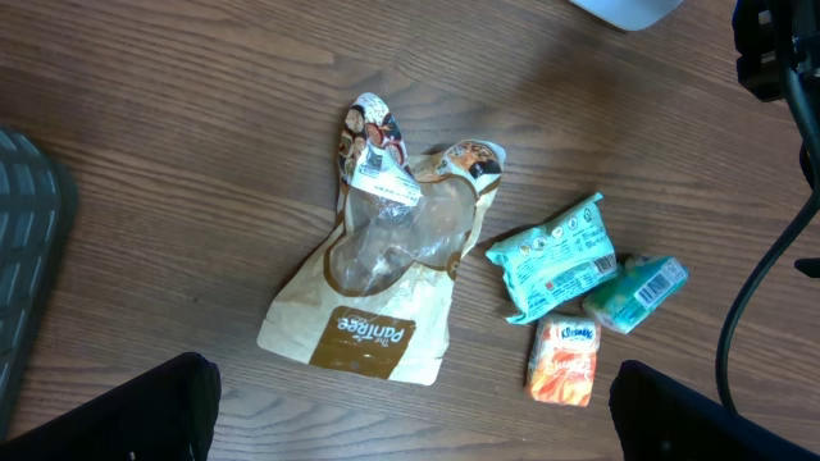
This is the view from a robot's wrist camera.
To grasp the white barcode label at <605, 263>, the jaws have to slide right.
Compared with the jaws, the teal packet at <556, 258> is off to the right.
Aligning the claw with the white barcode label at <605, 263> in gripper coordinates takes 169 millimetres to the right and 112 millimetres down.
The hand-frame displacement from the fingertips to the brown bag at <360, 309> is 38 millimetres to the left, 118 millimetres down and 185 millimetres forward.
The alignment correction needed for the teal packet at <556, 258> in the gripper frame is 123 millimetres to the right and 103 millimetres down.
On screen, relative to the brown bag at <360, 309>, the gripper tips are lower.
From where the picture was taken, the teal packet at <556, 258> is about 352 millimetres away.
